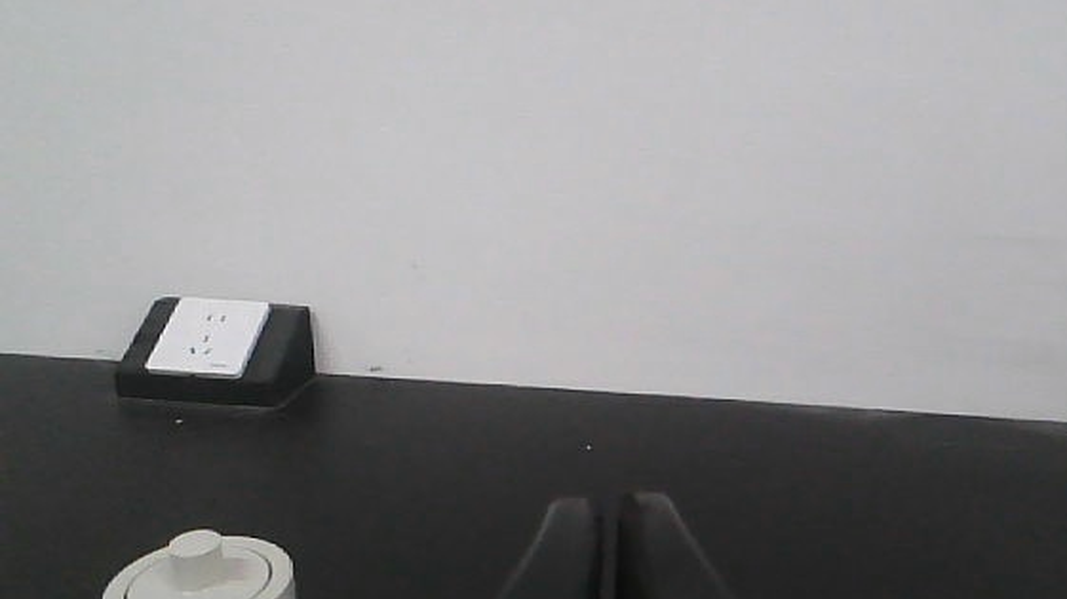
- Advising a photographer using on-camera flash on two matching objects: which risks being underexposed, the wall socket or the round knob?
- the wall socket
- Using a camera frame where z increases straight out from the lens, is the z value of the wall socket larger than that of the round knob?
- yes
- Suppose the lid and the round knob traded containers that were each made to measure. Which would end up with spare room, the lid or the round knob?
- the round knob
- If a list named the wall socket as the compact one and the round knob as the bulky one, would the list contain an error?
- yes
